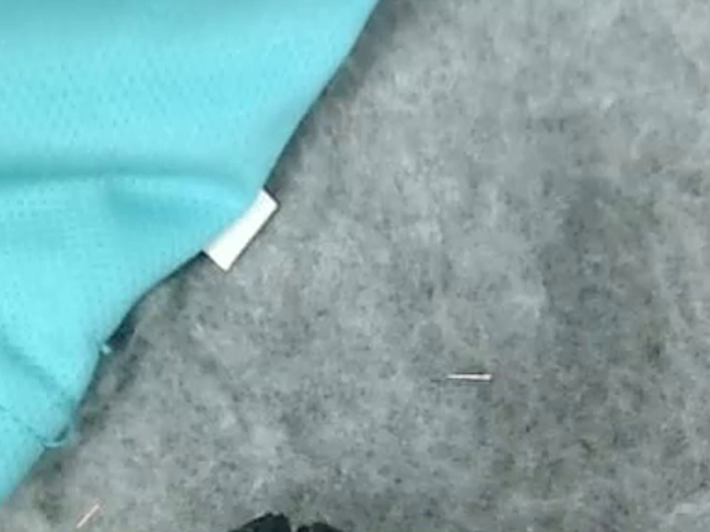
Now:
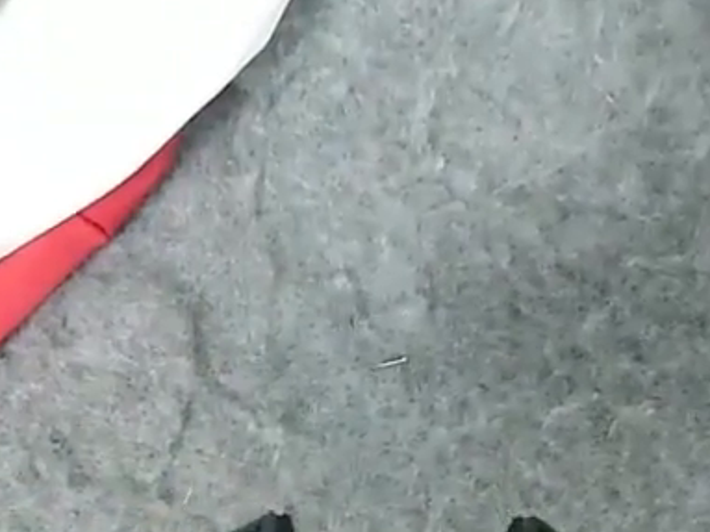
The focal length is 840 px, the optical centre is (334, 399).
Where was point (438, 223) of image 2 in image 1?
[574, 189]
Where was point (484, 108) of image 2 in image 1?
[666, 50]
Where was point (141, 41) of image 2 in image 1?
out of view
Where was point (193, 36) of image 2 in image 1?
out of view
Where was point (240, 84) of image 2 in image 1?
out of view
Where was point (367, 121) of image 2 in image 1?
[508, 14]
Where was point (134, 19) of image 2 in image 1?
out of view
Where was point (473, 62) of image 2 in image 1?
out of view
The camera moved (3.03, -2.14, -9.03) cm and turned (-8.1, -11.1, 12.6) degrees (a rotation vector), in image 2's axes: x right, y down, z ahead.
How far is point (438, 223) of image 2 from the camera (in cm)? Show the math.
In image 1: (574, 189)
Lens distortion: small
Corrected for the turn = (574, 189) rotated by (8.1, 11.1, -12.6) degrees = (706, -38)
Shift in x = 706 - 438 = 268 px
Pixels from centre = 706 - 334 = 372 px
Depth = (focal length * move right - pixels from centre * move ahead) / shift = (840 * 3.03 - 372 * (-9.03)) / 268 = (2545.2 - (-3359.16)) / 268 = 5904.36 / 268 = 22.0 cm
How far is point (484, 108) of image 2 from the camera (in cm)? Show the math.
In image 1: (666, 50)
Lens distortion: small
Corrected for the turn = (666, 50) rotated by (8.1, 11.1, -12.6) degrees = (791, -241)
Shift in y = -241 - 108 = -349 px
Pixels from centre = -241 - 399 = -640 px
Depth = (focal length * move down - pixels from centre * move ahead) / shift = (840 * (-2.14) - (-640) * (-9.03)) / (-349) = (-1797.6 - 5779.2) / (-349) = -7576.8 / (-349) = 21.7 cm
